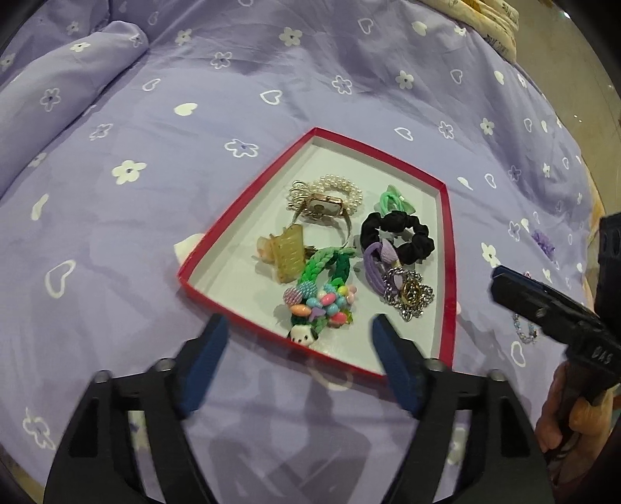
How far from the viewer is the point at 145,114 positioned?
0.269 metres

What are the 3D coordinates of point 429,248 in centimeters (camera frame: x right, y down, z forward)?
(13.4, -0.7, 22.2)

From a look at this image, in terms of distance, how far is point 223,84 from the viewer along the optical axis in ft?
1.068

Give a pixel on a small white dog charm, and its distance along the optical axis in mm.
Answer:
[304,334], 152 mm

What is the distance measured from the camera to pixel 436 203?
0.302 metres

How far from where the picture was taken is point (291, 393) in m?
0.140

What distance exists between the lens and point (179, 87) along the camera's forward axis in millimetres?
307

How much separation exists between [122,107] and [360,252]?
0.449 metres

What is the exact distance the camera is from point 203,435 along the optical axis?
109 millimetres

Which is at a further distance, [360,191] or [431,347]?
[360,191]

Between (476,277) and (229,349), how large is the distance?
0.279 meters

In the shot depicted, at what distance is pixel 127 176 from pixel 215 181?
10.9 centimetres

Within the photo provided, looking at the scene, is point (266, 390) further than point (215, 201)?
No

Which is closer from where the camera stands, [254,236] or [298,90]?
[254,236]

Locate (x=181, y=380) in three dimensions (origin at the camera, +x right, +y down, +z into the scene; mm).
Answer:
(-41, 43, 68)

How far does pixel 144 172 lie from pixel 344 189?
0.764 ft

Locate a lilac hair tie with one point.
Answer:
[378,257]

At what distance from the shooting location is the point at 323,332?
0.171 meters

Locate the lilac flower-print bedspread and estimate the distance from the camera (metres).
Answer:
(155, 128), 0.257 metres

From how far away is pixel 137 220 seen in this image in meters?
0.186
